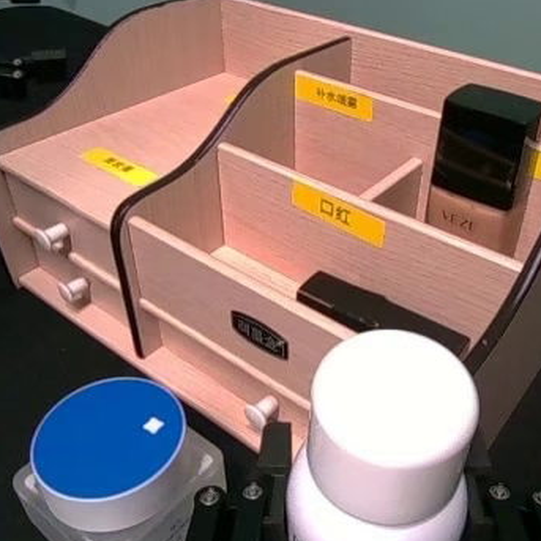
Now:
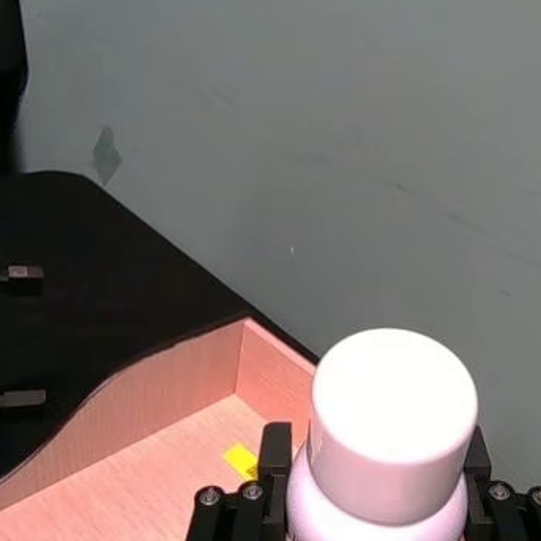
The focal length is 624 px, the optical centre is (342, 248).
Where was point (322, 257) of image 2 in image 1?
out of view
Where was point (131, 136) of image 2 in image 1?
out of view
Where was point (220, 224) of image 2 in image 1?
hidden
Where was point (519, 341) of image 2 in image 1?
[465, 9]
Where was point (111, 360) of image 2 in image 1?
hidden
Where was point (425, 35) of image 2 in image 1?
out of view
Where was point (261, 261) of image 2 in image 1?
hidden
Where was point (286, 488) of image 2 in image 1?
on the gripper
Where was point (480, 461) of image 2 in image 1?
on the gripper
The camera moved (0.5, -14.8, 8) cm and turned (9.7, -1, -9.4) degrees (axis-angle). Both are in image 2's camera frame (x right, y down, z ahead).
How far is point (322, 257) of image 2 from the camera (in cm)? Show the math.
Same point in image 1: out of view, so can't triangulate
Depth ≈ 54.2 cm
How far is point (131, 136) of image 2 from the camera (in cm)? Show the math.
Same point in image 1: out of view, so can't triangulate
Depth ≈ 71.9 cm
